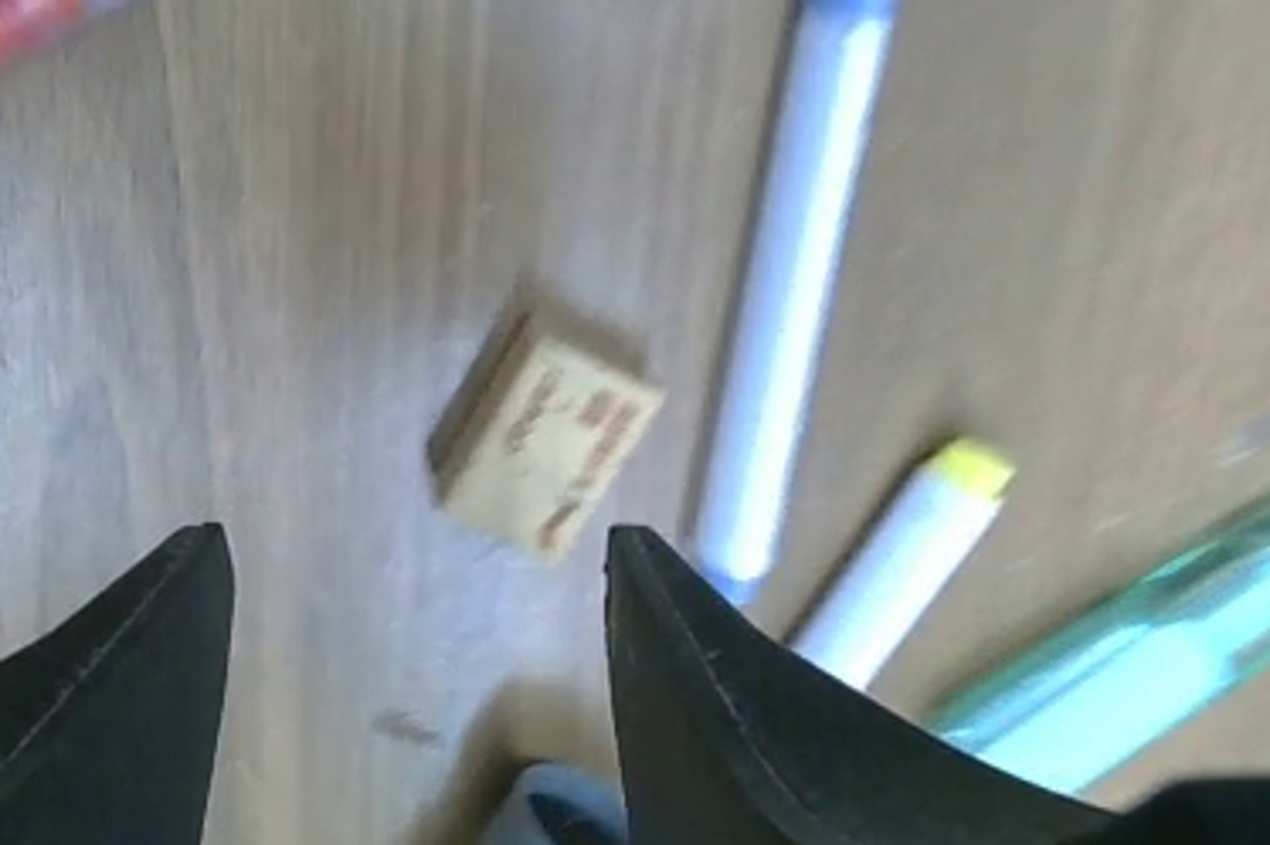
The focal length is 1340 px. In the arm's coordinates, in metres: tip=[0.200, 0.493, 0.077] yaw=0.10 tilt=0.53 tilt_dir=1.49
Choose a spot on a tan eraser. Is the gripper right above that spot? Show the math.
Tan eraser: at (545, 432)
Where the gripper would land: (384, 374)
Gap right in the picture: about 0.023 m
Gap up in the picture: about -0.009 m
Picture right, in the arm's axes = (cos(yaw), sin(yaw)) = (cos(0.10), sin(0.10)) = (0.995, 0.100)
Picture up, in the arm's axes = (-sin(yaw), cos(yaw)) = (-0.100, 0.995)
Move = gap right * picture right + gap up * picture up = 0.023 * (0.995, 0.100) + (-0.009) * (-0.100, 0.995) = (0.024, -0.007) m
Target = tip + move = (0.200, 0.493) + (0.024, -0.007) = (0.224, 0.486) m
Distance to move = sqrt(0.024^2 + (-0.007)^2) = 0.025 m
Lined up (within 0.02 m)? 0.025 >= 0.02, so no
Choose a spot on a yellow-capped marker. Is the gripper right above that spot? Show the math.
Yellow-capped marker: at (901, 561)
Where the gripper would land: (384, 374)
Gap right in the picture: about 0.082 m
Gap up in the picture: about -0.033 m
Picture right, in the arm's axes = (cos(yaw), sin(yaw)) = (cos(0.10), sin(0.10)) = (0.995, 0.100)
Picture up, in the arm's axes = (-sin(yaw), cos(yaw)) = (-0.100, 0.995)
Move = gap right * picture right + gap up * picture up = 0.082 * (0.995, 0.100) + (-0.033) * (-0.100, 0.995) = (0.085, -0.025) m
Target = tip + move = (0.200, 0.493) + (0.085, -0.025) = (0.285, 0.468) m
Distance to move = sqrt(0.085^2 + (-0.025)^2) = 0.089 m
Lined up (within 0.02 m)? 0.089 >= 0.02, so no
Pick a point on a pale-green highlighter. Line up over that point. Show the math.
Pale-green highlighter: at (1156, 629)
Where the gripper would land: (384, 374)
Gap right in the picture: about 0.128 m
Gap up in the picture: about -0.048 m
Picture right, in the arm's axes = (cos(yaw), sin(yaw)) = (cos(0.10), sin(0.10)) = (0.995, 0.100)
Picture up, in the arm's axes = (-sin(yaw), cos(yaw)) = (-0.100, 0.995)
Move = gap right * picture right + gap up * picture up = 0.128 * (0.995, 0.100) + (-0.048) * (-0.100, 0.995) = (0.132, -0.035) m
Target = tip + move = (0.200, 0.493) + (0.132, -0.035) = (0.332, 0.458) m
Distance to move = sqrt(0.132^2 + (-0.035)^2) = 0.137 m
Already lined up (within 0.02 m)? 0.137 >= 0.02, so no
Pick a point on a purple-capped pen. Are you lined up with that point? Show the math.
Purple-capped pen: at (816, 171)
Where the gripper would land: (384, 374)
Gap right in the picture: about 0.062 m
Gap up in the picture: about 0.032 m
Picture right, in the arm's axes = (cos(yaw), sin(yaw)) = (cos(0.10), sin(0.10)) = (0.995, 0.100)
Picture up, in the arm's axes = (-sin(yaw), cos(yaw)) = (-0.100, 0.995)
Move = gap right * picture right + gap up * picture up = 0.062 * (0.995, 0.100) + 0.032 * (-0.100, 0.995) = (0.058, 0.038) m
Target = tip + move = (0.200, 0.493) + (0.058, 0.038) = (0.258, 0.531) m
Distance to move = sqrt(0.058^2 + 0.038^2) = 0.069 m
Lined up (within 0.02 m)? 0.069 >= 0.02, so no
